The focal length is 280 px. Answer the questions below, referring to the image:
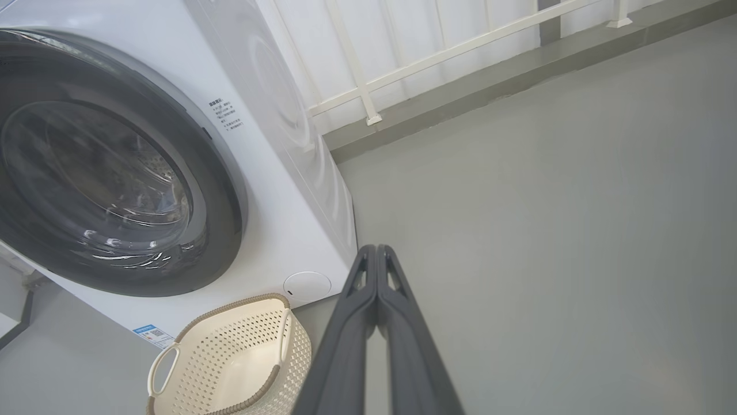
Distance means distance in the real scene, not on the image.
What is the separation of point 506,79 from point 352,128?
70.6 centimetres

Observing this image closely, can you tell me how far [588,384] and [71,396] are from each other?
4.440 ft

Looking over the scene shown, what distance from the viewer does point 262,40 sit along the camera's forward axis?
0.60 meters

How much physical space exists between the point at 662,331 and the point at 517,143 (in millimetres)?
673

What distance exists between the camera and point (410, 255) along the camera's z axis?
0.74 meters

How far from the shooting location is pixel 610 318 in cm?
46.6

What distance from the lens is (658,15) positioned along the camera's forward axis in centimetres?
109.4

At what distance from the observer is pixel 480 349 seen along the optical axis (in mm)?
509

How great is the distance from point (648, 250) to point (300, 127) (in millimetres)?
774

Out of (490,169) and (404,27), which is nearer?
(490,169)

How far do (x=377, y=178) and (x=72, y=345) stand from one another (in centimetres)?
135.6

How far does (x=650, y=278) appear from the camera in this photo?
485 mm

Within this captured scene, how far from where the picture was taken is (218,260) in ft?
1.75

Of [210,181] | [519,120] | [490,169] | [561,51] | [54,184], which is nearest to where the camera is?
[210,181]

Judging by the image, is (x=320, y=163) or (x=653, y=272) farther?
(x=320, y=163)

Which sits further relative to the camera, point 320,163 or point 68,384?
point 68,384

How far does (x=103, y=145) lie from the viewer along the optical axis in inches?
20.15

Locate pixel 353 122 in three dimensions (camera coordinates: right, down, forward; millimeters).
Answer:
(-69, -549, 1434)

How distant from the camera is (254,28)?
1.885ft

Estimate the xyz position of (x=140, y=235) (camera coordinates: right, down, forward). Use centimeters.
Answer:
(-48.5, 1.0, 59.8)

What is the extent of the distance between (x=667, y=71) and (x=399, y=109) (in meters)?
0.99

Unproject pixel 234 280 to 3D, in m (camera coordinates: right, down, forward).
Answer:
(-0.300, 0.112, 0.636)

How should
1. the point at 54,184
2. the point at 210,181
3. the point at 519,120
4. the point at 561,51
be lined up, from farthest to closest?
the point at 561,51
the point at 519,120
the point at 54,184
the point at 210,181
